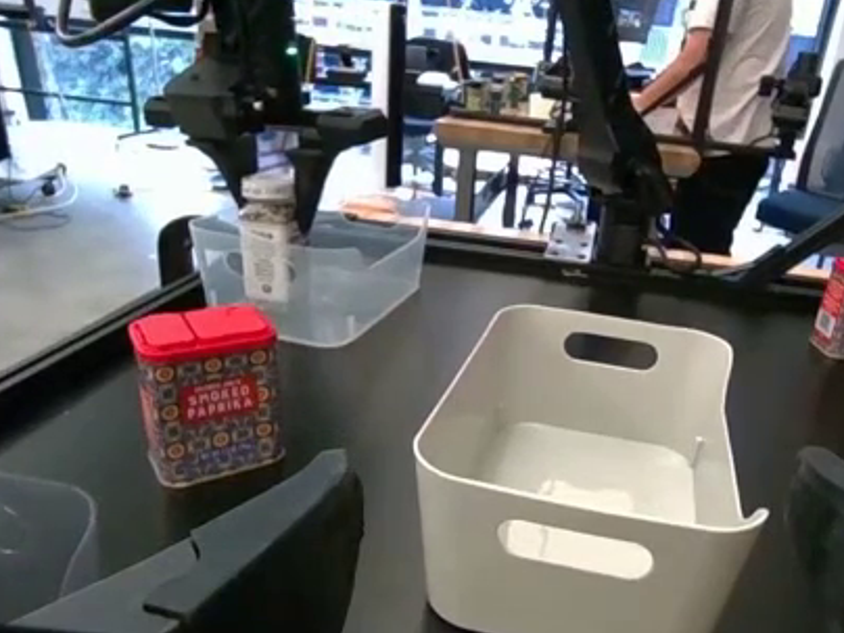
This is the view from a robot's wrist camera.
Would you say the white handled bin at (588, 483) is less than 10 centimeters from the gripper's fingertips?
A: No
B: Yes
=> A
L/R offset to the red tin at (207, 393) from the tips?
A: left 17.9 centimeters
B: right 17.9 centimeters
=> A
I need the approach-axis distance from the fingertips to the red tin at (207, 393).
A: 11.7 centimeters
B: 24.8 centimeters
=> B
